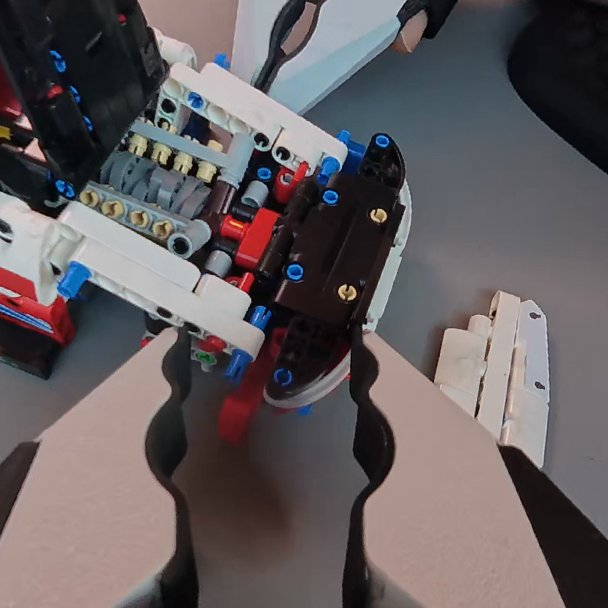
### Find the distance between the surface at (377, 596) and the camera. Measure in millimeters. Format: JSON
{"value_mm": 66}

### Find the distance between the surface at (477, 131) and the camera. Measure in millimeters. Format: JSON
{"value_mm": 264}

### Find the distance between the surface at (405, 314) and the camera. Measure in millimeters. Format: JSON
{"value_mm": 201}

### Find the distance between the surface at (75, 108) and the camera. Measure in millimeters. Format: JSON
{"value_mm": 139}

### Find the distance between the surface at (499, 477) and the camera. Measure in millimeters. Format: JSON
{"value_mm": 85}

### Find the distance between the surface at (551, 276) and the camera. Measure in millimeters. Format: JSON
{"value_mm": 223}

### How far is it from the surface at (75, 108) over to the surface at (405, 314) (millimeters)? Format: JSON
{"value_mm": 125}

